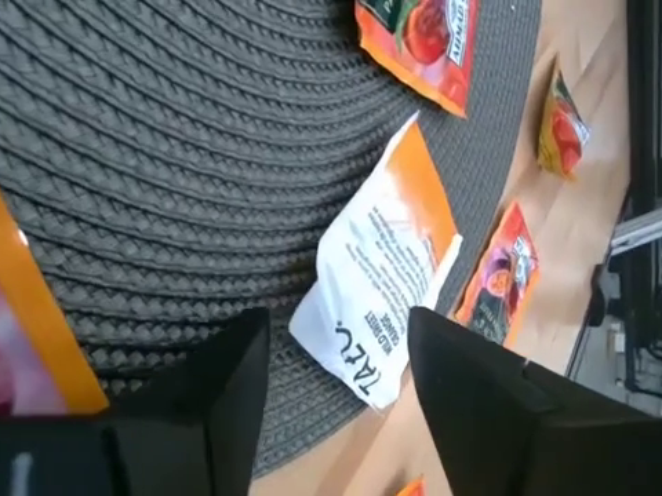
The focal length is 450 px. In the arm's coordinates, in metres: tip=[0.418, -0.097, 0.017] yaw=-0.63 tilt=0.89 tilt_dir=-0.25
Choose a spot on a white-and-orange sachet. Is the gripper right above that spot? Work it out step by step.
White-and-orange sachet: pixel (386, 281)
Going straight down, the gripper lands at: (319, 325)
Offset right in the picture: about 0.026 m
Offset up in the picture: about 0.009 m
Picture right, in the arm's axes = (cos(yaw), sin(yaw)) = (cos(-0.63), sin(-0.63)) = (0.808, -0.589)
Picture up, in the arm's axes = (-sin(yaw), cos(yaw)) = (0.589, 0.808)
Move = offset right * picture right + offset up * picture up = 0.026 * (0.808, -0.589) + 0.009 * (0.589, 0.808) = (0.026, -0.008) m
Target = tip + move = (0.418, -0.097) + (0.026, -0.008) = (0.444, -0.105) m
Distance to move = sqrt(0.026^2 + (-0.008)^2) = 0.027 m
Lined up (within 0.02 m)? 0.027 >= 0.02, so no
